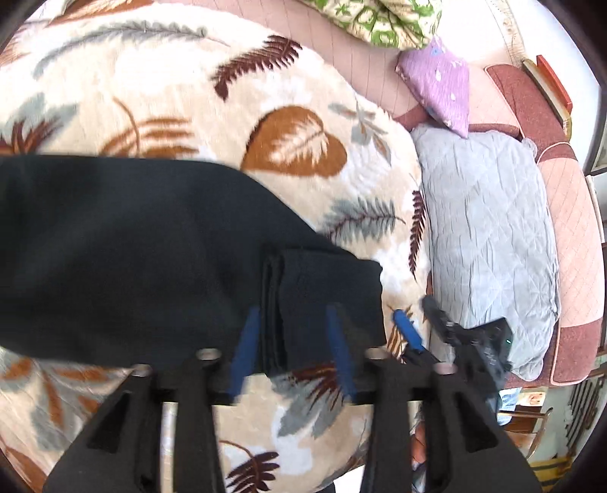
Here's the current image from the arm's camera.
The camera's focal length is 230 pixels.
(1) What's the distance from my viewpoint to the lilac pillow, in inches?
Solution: 12.6
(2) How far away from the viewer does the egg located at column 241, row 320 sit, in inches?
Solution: No egg visible.
